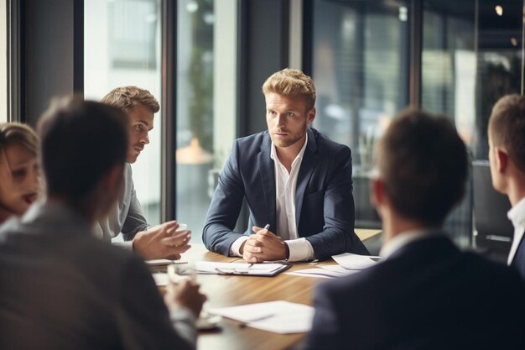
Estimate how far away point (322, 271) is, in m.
2.863
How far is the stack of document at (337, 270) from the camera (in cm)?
294.5
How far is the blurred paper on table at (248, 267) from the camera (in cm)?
287.3
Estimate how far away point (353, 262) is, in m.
3.051
